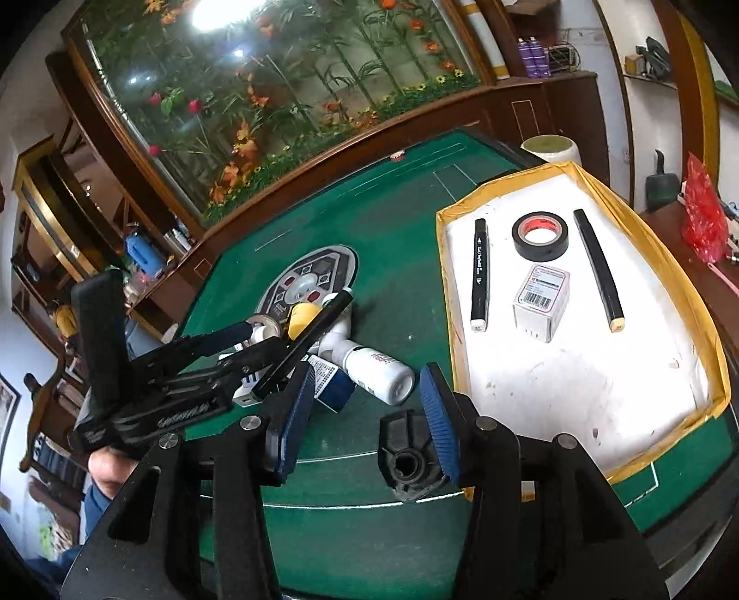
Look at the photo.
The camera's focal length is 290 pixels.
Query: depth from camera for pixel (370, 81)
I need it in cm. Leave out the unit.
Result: 105.0
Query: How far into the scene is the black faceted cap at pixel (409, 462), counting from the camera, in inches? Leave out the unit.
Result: 6.9
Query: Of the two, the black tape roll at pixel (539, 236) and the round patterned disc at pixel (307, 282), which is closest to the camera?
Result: black tape roll
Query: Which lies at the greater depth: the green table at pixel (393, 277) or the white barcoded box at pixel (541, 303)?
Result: green table
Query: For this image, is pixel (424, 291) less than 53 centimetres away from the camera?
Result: Yes.
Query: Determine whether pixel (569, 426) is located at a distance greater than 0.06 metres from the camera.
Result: Yes.
